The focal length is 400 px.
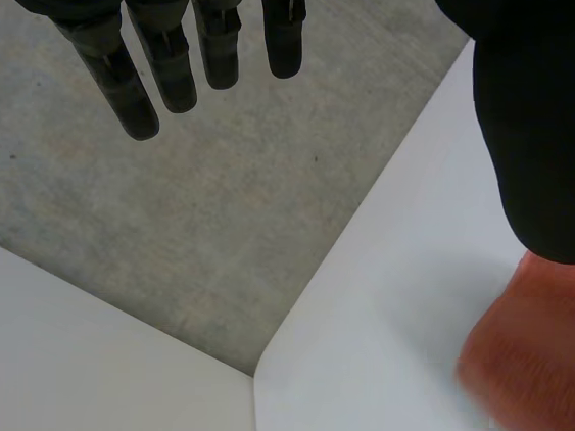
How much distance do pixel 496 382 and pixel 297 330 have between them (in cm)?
36.8

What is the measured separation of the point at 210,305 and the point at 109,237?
0.187m

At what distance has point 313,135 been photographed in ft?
2.014

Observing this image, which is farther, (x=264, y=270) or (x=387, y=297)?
(x=264, y=270)

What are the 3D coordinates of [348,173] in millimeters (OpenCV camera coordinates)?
(96, -67, 631)

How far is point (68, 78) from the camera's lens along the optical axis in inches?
22.08

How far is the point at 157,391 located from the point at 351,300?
0.863 feet

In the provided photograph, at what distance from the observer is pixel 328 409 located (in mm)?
385

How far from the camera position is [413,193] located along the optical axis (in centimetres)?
48.6

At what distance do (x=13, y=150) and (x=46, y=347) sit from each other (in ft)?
0.959

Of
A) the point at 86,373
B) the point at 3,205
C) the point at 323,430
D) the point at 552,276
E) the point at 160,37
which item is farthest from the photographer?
the point at 3,205

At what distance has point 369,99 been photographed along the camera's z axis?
614 millimetres

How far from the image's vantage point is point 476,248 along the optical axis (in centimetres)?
32.0

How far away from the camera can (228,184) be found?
61.2 cm

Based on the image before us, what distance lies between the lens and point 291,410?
1.501 ft

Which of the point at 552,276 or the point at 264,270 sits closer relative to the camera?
the point at 552,276

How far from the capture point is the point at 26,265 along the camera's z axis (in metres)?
0.574

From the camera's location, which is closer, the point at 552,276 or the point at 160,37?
the point at 160,37

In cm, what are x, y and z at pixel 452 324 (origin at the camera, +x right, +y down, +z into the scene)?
(12.4, 8.2, 29.7)

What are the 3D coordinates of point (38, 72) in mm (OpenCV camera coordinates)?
(-343, -198, 555)

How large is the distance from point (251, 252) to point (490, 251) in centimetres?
39.5

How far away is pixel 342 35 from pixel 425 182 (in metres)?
0.271

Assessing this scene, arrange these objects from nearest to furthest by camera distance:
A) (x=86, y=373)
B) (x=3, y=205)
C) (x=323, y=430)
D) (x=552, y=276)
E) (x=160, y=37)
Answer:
(x=160, y=37) → (x=552, y=276) → (x=323, y=430) → (x=86, y=373) → (x=3, y=205)
